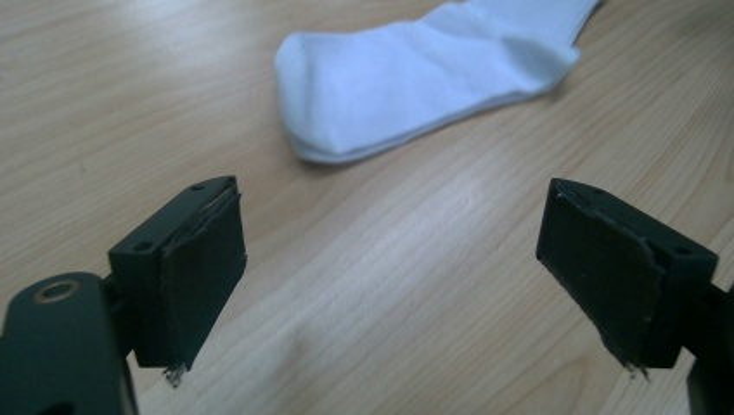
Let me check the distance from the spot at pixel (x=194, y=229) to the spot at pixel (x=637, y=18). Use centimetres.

Estimated: 33.4cm.

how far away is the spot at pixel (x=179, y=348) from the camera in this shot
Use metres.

I'd say 0.070m.

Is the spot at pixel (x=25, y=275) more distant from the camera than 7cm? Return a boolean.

True

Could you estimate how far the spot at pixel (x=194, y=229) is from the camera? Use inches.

That's 3.0in.

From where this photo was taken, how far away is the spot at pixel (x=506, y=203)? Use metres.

Close to 0.184m.

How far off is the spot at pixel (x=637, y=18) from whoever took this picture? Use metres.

Close to 0.270m.

